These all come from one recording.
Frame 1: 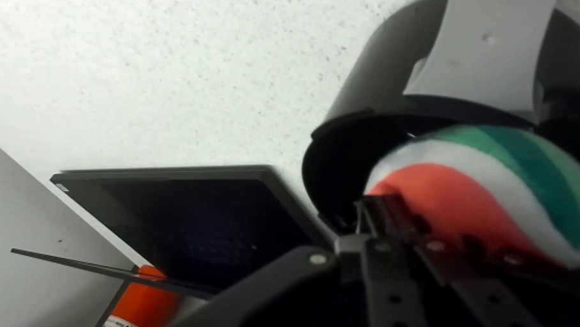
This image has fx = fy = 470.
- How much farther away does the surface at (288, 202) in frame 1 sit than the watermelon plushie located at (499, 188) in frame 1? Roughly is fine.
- 256 millimeters
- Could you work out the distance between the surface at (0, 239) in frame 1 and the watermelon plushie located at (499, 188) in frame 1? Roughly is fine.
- 748 millimeters
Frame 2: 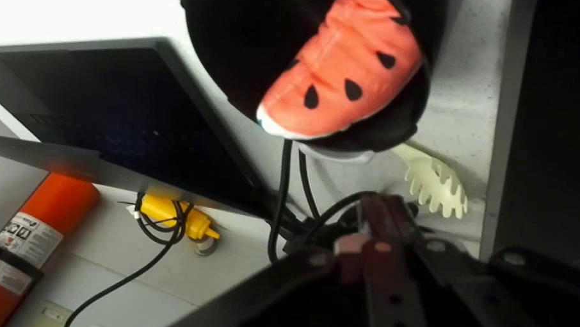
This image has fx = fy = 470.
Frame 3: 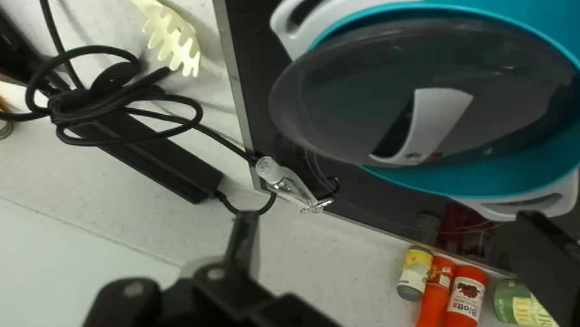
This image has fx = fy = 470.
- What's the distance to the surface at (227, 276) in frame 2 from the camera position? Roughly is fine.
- 678 millimeters
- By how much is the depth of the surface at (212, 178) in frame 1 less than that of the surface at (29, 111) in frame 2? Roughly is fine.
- 190 millimeters
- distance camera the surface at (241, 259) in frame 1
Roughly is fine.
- 521 millimeters
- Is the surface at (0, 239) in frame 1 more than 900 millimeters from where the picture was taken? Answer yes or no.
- No
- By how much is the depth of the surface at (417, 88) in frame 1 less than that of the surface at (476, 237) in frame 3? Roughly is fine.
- 277 millimeters
